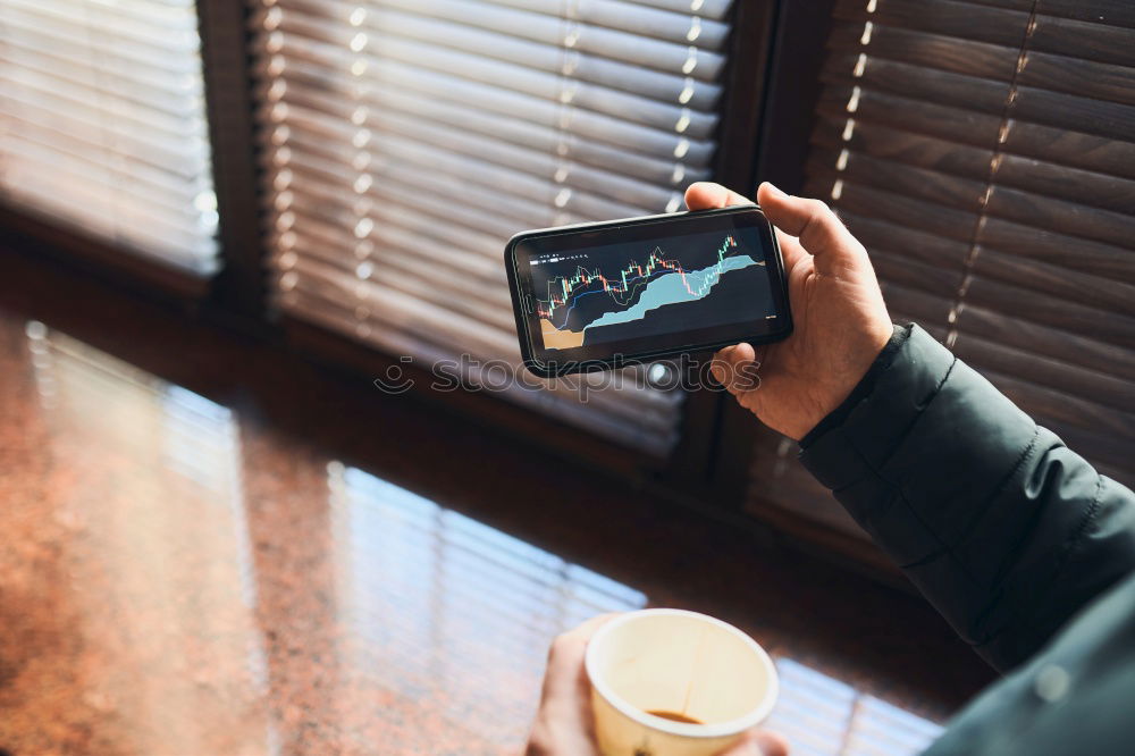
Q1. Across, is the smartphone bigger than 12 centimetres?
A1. Nope

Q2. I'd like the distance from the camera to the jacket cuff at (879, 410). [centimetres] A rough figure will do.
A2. Looks like 85 centimetres.

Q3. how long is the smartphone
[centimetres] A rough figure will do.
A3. 15 centimetres end to end.

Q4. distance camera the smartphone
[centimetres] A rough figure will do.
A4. Somewhere near 91 centimetres.

